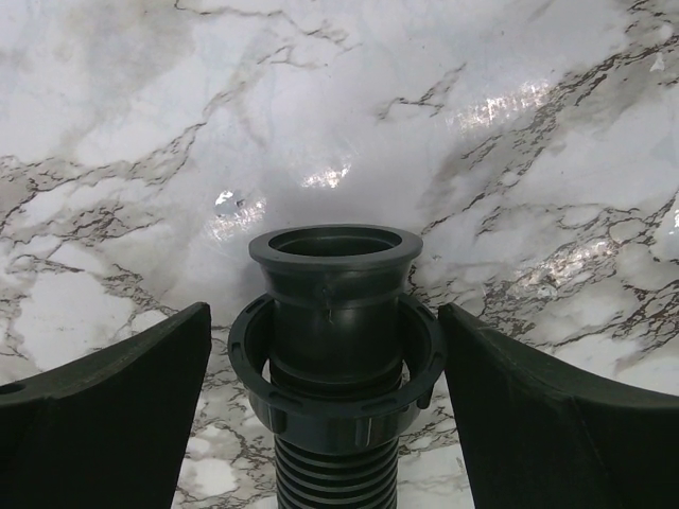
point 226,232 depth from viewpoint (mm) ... 165
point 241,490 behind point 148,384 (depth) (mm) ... 97
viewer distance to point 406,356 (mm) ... 137
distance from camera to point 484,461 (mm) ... 103
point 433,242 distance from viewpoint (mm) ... 160
